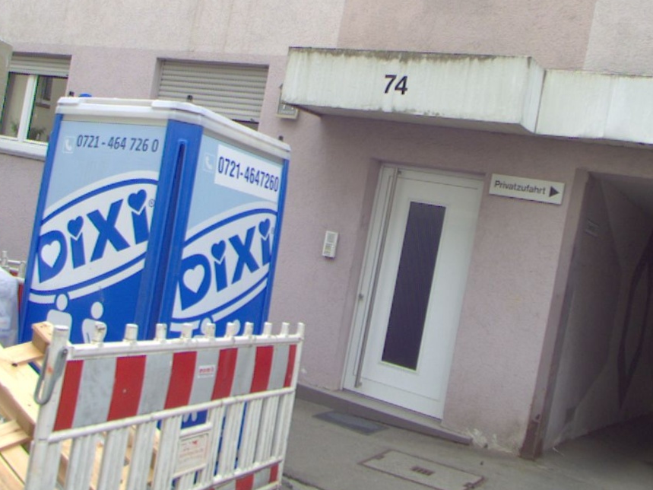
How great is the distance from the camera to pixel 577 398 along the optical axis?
24.3 feet

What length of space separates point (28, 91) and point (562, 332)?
24.8 feet

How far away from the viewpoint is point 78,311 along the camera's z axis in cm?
440

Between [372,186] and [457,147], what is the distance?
917 millimetres

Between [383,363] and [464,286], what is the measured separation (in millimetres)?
1056

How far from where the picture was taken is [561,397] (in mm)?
6834

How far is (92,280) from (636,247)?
6.85m

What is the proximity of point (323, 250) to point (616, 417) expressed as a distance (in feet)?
16.2

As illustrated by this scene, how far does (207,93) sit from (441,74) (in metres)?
3.23

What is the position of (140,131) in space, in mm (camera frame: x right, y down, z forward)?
(-1091, -643, 4376)

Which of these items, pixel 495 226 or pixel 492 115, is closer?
pixel 492 115

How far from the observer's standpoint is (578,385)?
290 inches

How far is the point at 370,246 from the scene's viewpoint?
7.21 m

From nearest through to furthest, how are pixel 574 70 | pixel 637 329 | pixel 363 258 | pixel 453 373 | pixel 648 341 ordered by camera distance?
pixel 574 70 < pixel 453 373 < pixel 363 258 < pixel 637 329 < pixel 648 341

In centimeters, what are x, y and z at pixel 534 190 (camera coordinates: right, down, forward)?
(174, -44, 628)

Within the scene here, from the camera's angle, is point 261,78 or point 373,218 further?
point 261,78

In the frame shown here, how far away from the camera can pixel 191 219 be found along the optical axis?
4.26 meters

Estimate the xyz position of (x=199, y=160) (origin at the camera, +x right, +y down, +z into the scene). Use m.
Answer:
(-0.73, -0.46, 4.28)

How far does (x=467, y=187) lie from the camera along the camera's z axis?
266 inches

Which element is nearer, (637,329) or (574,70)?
(574,70)

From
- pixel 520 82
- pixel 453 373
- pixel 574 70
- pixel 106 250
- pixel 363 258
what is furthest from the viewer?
pixel 363 258

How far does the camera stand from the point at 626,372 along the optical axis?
980 cm

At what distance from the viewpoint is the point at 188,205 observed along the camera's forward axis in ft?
13.9
